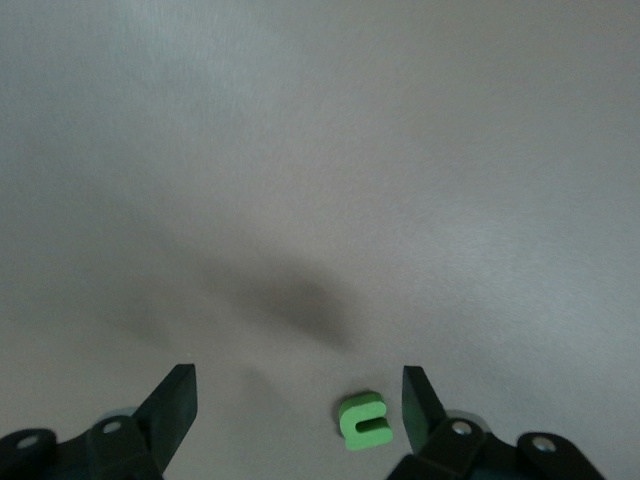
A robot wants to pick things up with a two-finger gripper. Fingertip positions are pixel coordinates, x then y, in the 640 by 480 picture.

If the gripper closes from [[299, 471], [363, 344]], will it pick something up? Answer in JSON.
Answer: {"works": false, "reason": "slips"}

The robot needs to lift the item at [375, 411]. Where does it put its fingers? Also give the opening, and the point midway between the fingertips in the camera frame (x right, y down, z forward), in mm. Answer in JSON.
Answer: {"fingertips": [[320, 430], [408, 408]], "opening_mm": 45, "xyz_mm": [21, 88, 194]}

